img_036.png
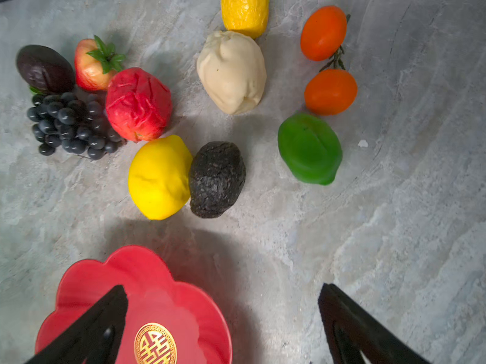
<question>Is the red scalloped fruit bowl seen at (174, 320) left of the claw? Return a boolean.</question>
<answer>True</answer>
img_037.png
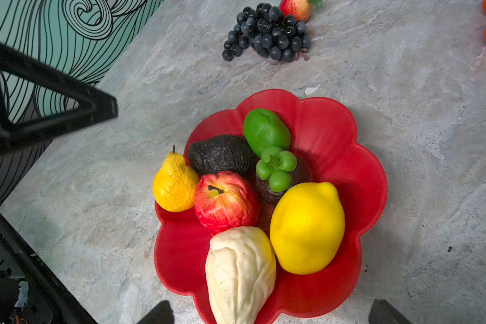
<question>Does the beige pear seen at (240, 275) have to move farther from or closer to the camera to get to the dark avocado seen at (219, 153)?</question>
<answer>Farther.</answer>
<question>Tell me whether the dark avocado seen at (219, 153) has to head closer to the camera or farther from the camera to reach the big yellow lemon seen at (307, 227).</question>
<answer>Closer.</answer>
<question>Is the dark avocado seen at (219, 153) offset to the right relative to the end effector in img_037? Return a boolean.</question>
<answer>False</answer>
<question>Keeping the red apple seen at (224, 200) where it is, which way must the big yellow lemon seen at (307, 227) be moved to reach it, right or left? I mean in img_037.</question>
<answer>Left.</answer>
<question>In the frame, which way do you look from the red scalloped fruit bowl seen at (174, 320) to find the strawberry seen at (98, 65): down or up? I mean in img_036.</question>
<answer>Up.</answer>
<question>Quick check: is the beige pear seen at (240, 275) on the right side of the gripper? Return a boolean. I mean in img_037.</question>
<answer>False</answer>
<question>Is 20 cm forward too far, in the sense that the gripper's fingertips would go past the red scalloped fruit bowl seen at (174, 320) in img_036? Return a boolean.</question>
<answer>True</answer>
